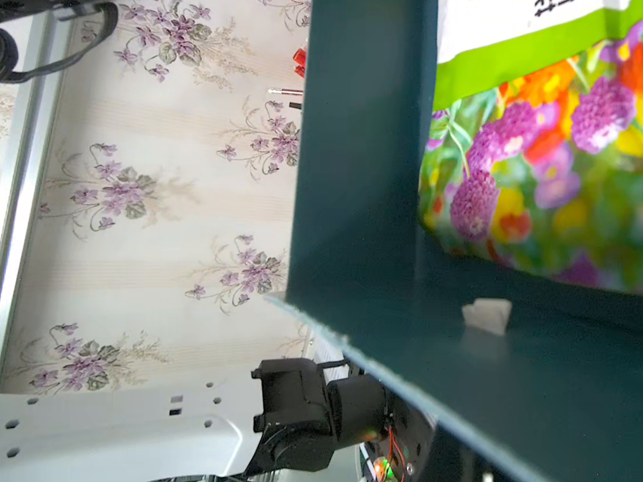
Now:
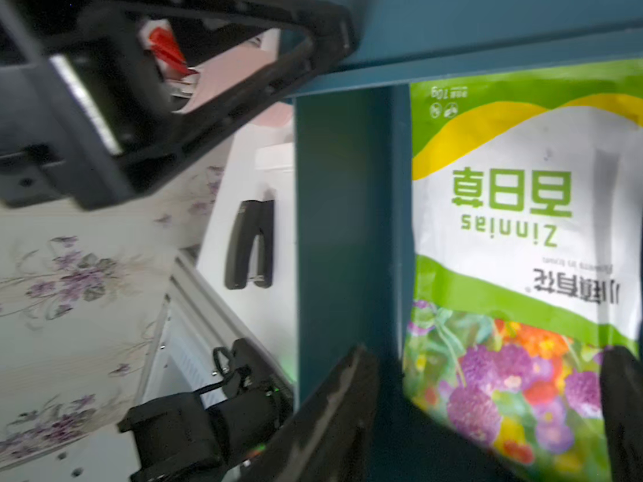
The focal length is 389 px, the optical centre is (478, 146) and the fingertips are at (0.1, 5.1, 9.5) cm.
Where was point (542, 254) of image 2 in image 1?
out of view
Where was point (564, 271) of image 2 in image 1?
out of view
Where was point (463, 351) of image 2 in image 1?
[470, 142]
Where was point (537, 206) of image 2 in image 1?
out of view
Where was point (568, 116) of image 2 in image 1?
out of view
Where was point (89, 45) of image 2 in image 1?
out of view
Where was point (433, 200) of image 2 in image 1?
out of view
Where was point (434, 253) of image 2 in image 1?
[449, 50]
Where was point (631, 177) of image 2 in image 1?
out of view
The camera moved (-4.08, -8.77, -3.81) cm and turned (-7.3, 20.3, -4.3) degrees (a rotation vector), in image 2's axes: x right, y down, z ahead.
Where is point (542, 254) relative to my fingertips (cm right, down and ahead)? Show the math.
Match in image 1: out of view, so can't triangulate
Depth ≈ 15.8 cm
Right of the camera ≈ 2.6 cm
Down from the camera ≈ 4.1 cm
From the fingertips = (right, down, depth) - fingertips = (2.6, 4.1, 15.8) - (0.1, 5.1, 9.5) = (2.5, -1.0, 6.3) cm
Would the fingertips close on that exact spot? no
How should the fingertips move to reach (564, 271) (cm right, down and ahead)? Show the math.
Match in image 1: out of view, so can't triangulate
Depth ≈ 15.3 cm
Right of the camera ≈ 3.4 cm
Down from the camera ≈ 4.6 cm
From the fingertips = (right, down, depth) - fingertips = (3.4, 4.6, 15.3) - (0.1, 5.1, 9.5) = (3.3, -0.5, 5.8) cm
Would the fingertips close on that exact spot? no
